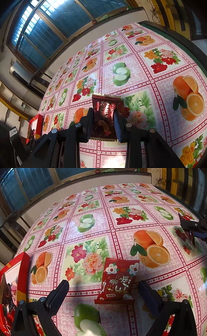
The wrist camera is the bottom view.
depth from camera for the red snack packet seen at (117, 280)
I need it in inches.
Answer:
4.1 inches
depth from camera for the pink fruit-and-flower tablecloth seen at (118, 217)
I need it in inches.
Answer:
8.3 inches
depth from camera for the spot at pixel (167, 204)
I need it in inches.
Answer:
9.5 inches
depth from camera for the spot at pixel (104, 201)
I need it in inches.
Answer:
11.8 inches
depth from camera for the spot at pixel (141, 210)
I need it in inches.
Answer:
8.7 inches
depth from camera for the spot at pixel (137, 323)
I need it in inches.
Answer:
3.1 inches
